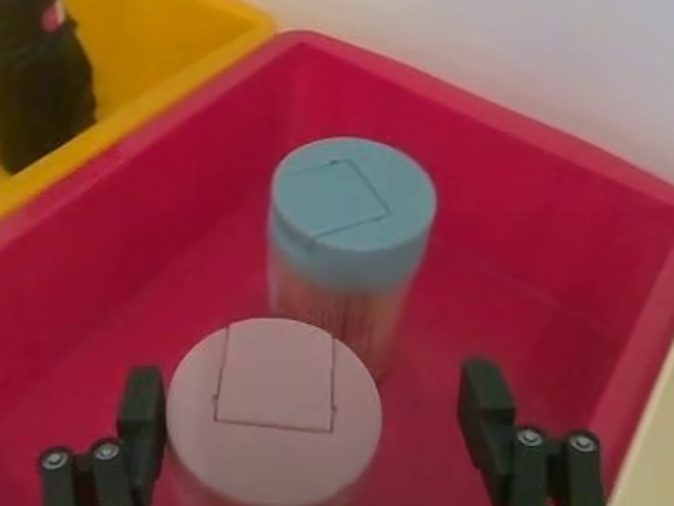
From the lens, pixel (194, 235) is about 28.5 cm away.
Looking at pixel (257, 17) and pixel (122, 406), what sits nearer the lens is pixel (122, 406).
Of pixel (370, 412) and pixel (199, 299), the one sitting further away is pixel (199, 299).
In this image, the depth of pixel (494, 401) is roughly 16.3 cm.
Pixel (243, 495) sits 14.4 cm from the camera.
